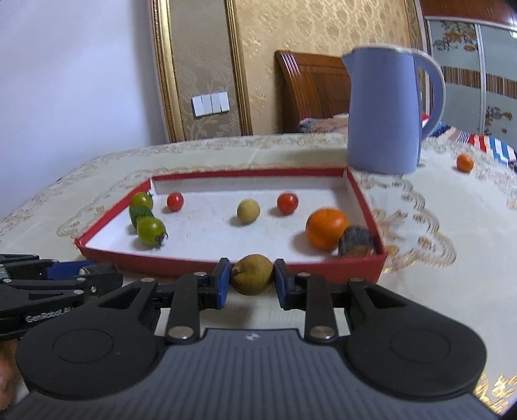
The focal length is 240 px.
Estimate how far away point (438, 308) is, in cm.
13.8
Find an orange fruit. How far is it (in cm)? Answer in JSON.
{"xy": [325, 226], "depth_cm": 21.7}
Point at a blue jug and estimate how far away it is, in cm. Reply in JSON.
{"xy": [386, 133], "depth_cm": 35.2}
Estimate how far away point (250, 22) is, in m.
0.997
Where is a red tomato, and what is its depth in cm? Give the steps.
Position in the image: (288, 202)
Opposite edges: (277, 204), (298, 204)
Size in the image = 298 − 277 = 21 px
True size ≈ 2.5 cm
Depth = focal length × true size / size in the image = 240 × 2.5 / 21 = 28.6 cm
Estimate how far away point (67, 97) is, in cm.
73.2
